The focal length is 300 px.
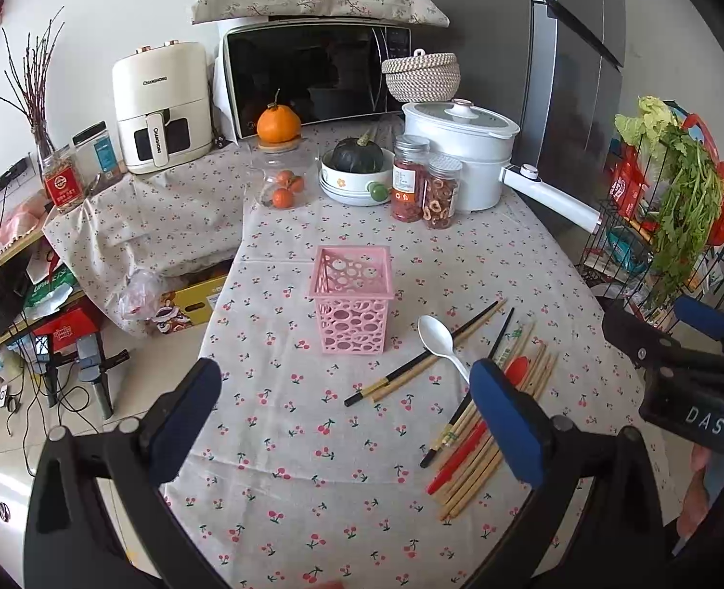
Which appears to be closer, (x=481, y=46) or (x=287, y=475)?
(x=287, y=475)

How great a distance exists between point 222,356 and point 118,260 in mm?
493

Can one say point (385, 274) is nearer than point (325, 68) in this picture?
Yes

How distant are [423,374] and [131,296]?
60.0cm

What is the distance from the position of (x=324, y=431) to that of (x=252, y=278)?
0.800 ft

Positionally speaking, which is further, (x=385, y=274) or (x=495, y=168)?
(x=495, y=168)

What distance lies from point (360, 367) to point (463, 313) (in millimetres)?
154

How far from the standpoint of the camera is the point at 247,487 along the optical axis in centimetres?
21.6

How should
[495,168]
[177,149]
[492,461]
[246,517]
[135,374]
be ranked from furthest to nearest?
1. [135,374]
2. [177,149]
3. [495,168]
4. [492,461]
5. [246,517]

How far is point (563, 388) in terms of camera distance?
283mm

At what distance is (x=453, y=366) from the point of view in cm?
31.7

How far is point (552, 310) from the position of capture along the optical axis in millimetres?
370

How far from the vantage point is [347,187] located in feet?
1.632

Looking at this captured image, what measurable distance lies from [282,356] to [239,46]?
55.9cm

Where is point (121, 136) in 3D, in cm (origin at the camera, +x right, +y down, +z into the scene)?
(-53.1, -34.5, 42.1)

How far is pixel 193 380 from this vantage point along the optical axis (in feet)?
0.272

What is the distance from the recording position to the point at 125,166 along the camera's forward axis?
0.478 metres

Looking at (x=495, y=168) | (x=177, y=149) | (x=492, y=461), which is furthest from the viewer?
(x=177, y=149)

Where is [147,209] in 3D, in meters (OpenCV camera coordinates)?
(-0.474, -0.183, 0.510)

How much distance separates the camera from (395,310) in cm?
37.6

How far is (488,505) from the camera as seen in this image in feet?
0.663

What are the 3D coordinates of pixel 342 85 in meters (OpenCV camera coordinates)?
(-0.039, -0.475, 0.552)

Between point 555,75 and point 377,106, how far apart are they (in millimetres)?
456
